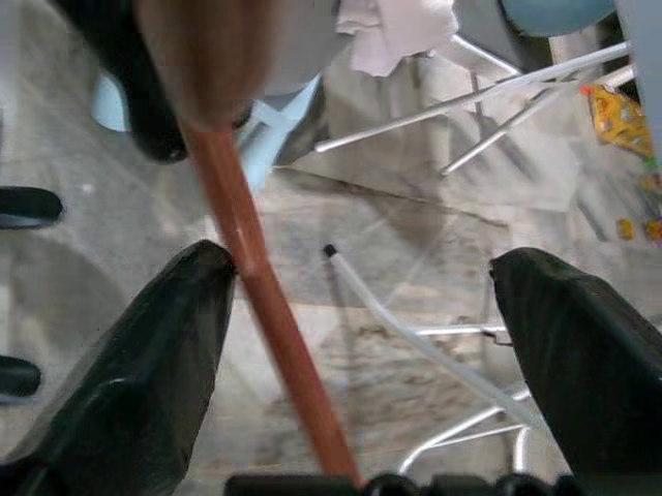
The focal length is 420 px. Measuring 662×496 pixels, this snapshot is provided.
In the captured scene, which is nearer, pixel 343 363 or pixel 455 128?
pixel 343 363

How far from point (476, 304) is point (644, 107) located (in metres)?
0.879

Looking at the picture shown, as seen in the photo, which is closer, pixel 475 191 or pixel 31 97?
pixel 31 97

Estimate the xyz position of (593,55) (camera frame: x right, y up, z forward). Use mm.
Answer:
(455, 327, 722)

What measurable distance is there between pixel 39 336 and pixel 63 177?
10.37 inches

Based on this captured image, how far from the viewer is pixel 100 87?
723 millimetres

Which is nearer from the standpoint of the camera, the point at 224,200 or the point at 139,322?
the point at 139,322

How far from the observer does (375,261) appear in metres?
1.006

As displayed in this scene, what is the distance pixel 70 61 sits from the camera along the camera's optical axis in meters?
0.758

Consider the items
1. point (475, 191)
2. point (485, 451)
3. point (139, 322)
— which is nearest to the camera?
point (139, 322)

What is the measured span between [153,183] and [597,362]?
817 mm

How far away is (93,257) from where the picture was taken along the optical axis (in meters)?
0.711

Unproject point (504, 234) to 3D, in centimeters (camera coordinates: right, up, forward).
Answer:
(52.6, 3.1, 126.6)

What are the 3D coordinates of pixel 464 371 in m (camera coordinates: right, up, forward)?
(0.219, -0.207, 0.682)

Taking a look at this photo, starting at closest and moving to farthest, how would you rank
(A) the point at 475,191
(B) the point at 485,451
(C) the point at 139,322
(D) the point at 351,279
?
(C) the point at 139,322
(D) the point at 351,279
(B) the point at 485,451
(A) the point at 475,191

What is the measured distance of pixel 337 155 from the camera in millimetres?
1013

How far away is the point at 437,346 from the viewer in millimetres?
1049

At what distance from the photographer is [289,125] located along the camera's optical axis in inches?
26.53

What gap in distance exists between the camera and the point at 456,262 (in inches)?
44.89

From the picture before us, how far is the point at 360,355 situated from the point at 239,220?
2.861 feet

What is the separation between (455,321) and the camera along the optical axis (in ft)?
3.586

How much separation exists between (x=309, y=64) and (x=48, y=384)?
618 mm

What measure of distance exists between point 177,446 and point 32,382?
0.711m
